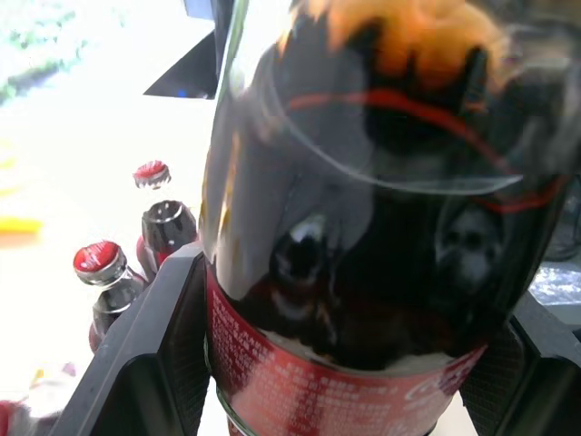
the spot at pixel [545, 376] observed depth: 5.8cm
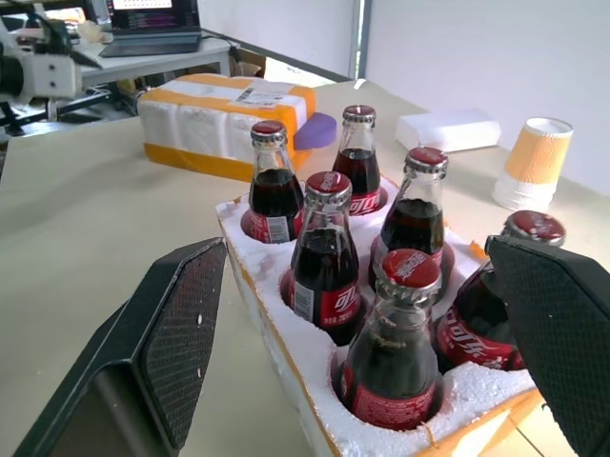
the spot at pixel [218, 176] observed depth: 58.5cm
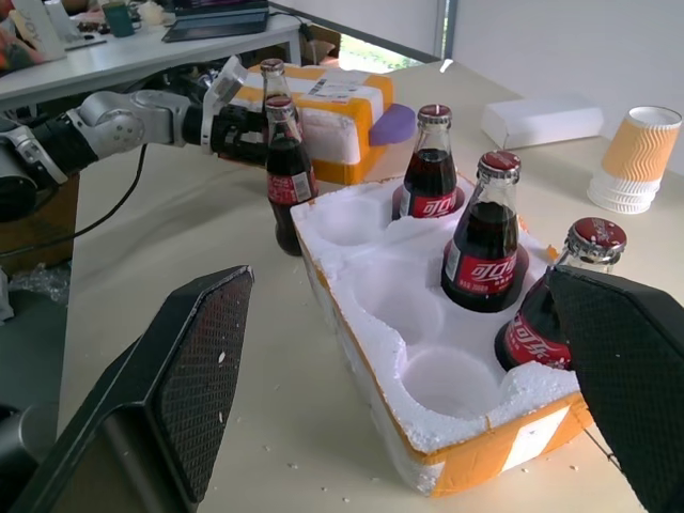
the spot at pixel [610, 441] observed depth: 7.8cm
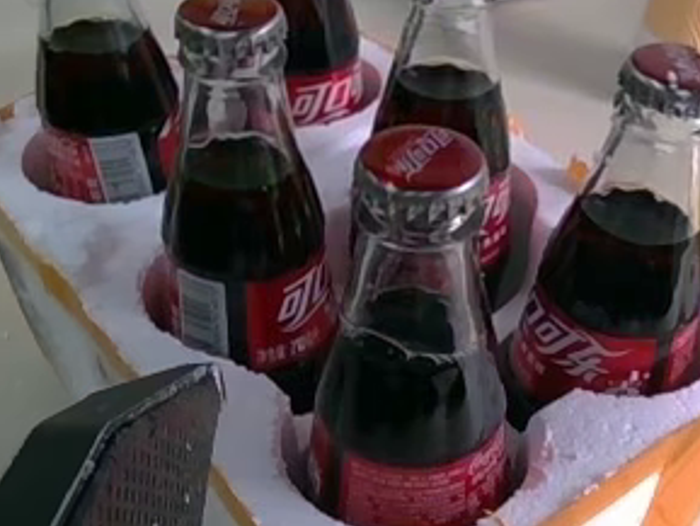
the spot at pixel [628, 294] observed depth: 25.0cm
